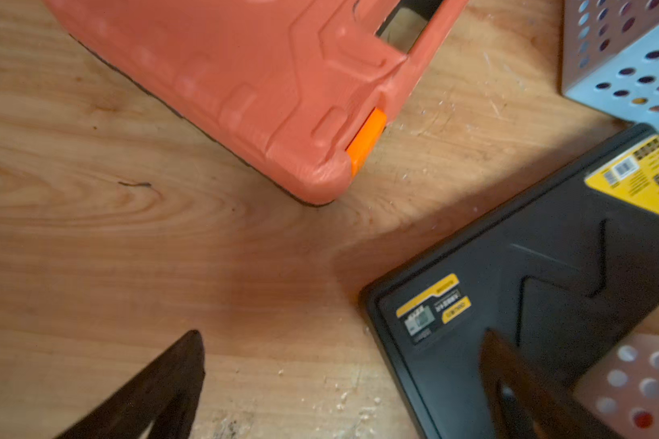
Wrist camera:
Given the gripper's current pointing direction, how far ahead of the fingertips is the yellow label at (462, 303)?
41mm

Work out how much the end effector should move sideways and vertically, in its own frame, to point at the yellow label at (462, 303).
right: 65mm; down: 28mm

